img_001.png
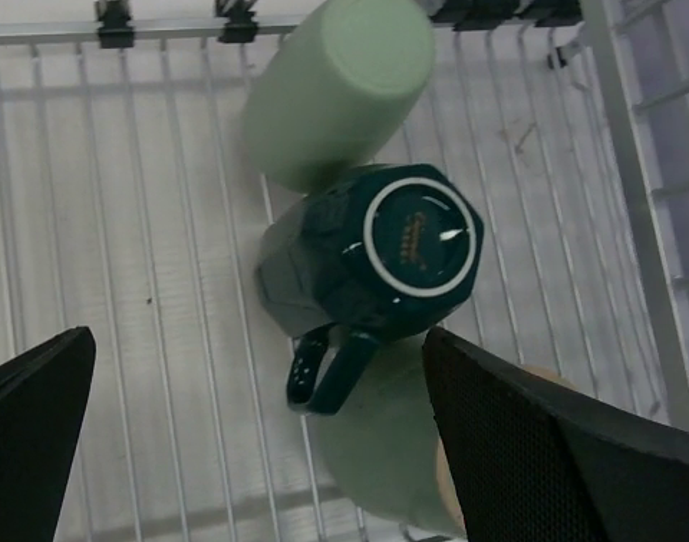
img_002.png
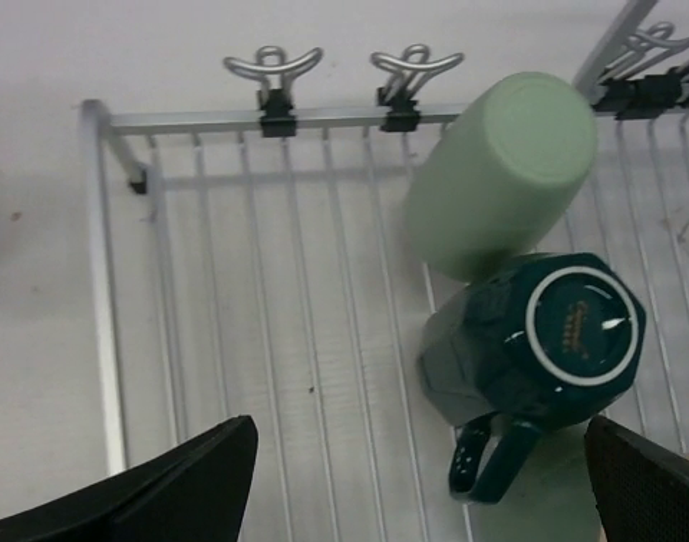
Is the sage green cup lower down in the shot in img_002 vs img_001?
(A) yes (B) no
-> (A)
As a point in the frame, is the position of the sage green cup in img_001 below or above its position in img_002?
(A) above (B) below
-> (A)
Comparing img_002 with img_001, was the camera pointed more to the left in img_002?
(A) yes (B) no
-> (A)
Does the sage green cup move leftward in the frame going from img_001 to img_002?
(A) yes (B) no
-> (B)
